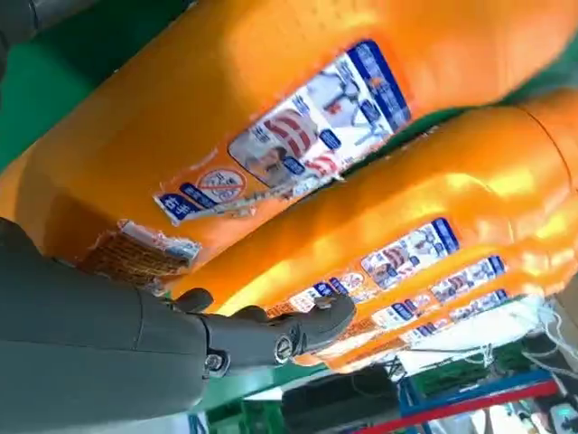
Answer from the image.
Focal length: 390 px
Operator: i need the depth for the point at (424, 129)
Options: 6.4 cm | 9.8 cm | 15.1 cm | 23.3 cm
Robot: 23.3 cm
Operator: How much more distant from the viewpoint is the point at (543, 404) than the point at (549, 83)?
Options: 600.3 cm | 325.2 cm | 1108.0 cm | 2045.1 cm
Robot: 325.2 cm
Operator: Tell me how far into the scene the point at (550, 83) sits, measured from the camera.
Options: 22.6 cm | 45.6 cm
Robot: 22.6 cm
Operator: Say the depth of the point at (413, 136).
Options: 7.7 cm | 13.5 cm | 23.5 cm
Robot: 23.5 cm
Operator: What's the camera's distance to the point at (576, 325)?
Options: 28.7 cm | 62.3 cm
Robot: 62.3 cm
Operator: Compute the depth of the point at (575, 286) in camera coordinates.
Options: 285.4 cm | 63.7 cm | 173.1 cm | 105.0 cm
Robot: 63.7 cm
